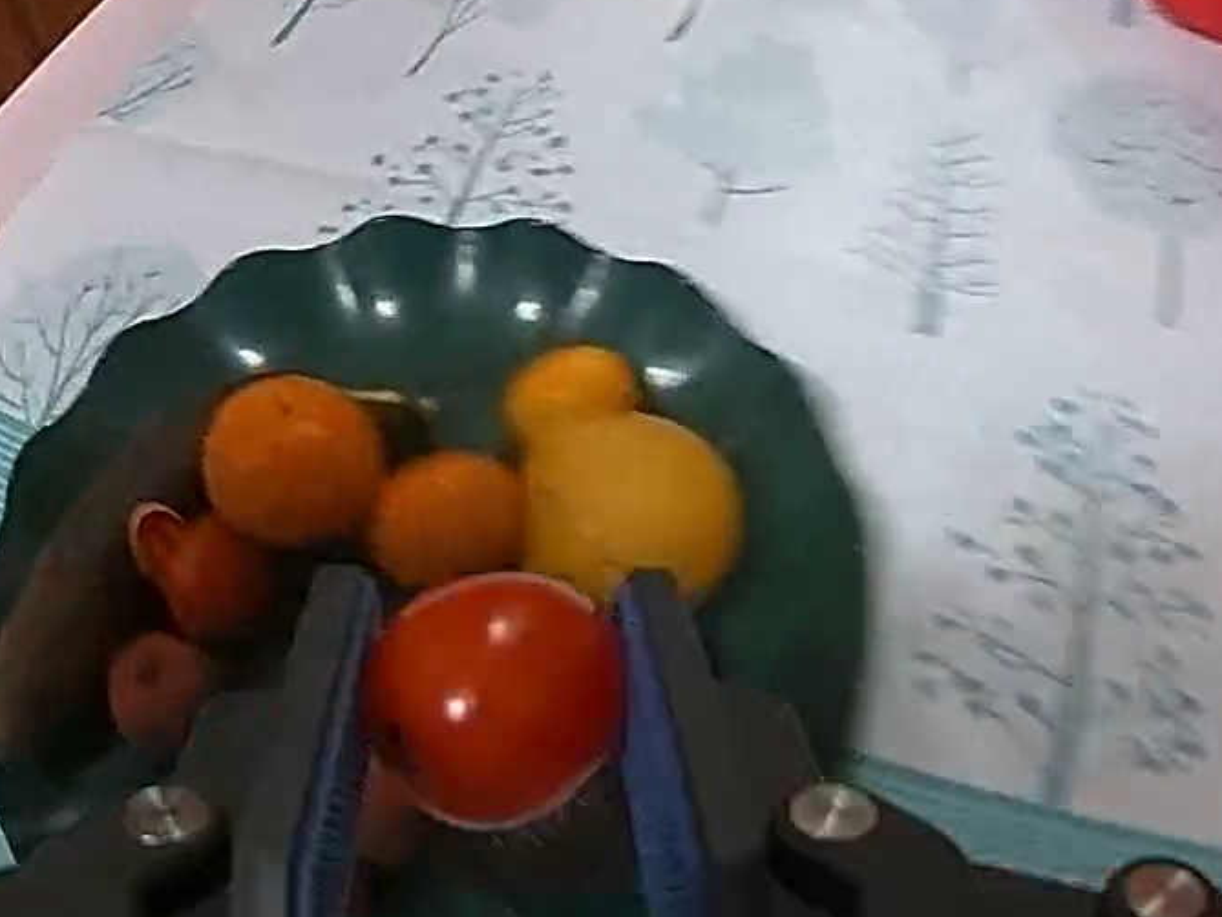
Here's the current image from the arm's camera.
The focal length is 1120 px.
Judging by the image, how wide do you think the small round red tomato located at (492, 689) is?
a. 2.6 centimeters
b. 5.0 centimeters
a
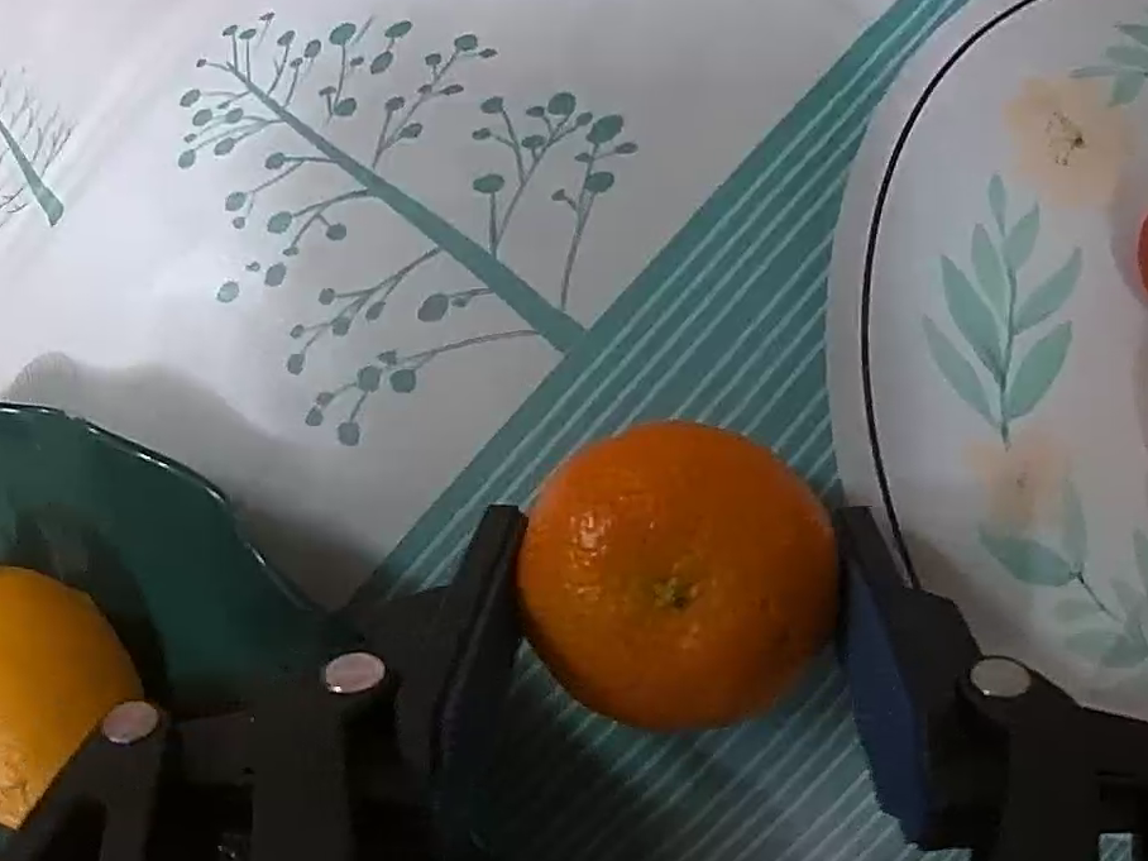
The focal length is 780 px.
Judging by the image, how wide do you think the small orange located at (673, 568) is?
a. 4.3 centimeters
b. 8.7 centimeters
a
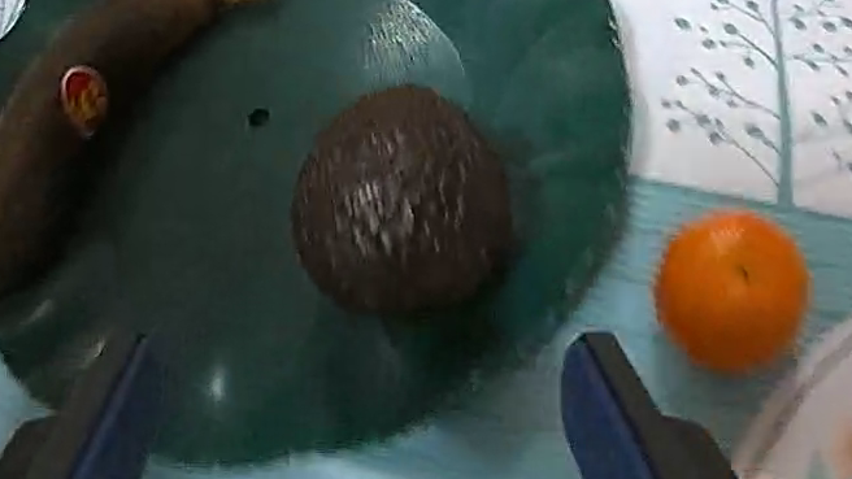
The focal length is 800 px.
Judging by the image, how wide do you think the avocado located at (404, 220) is?
a. 5.8 centimeters
b. 12.2 centimeters
c. 8.4 centimeters
a
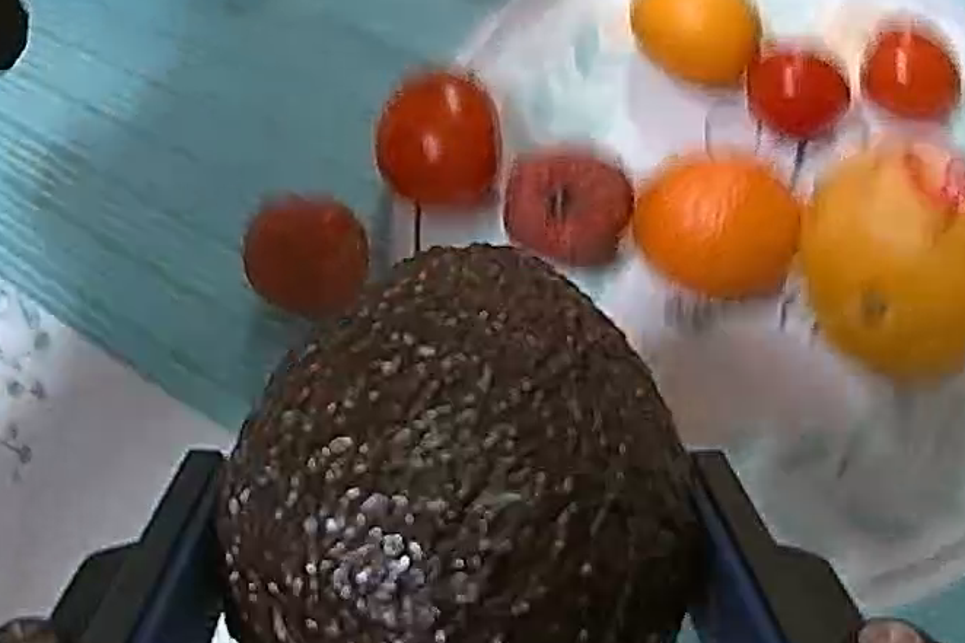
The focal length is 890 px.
Judging by the image, how wide do you think the large orange located at (713, 220) is?
a. 0.8 centimeters
b. 3.8 centimeters
c. 1.7 centimeters
d. 0.4 centimeters
b
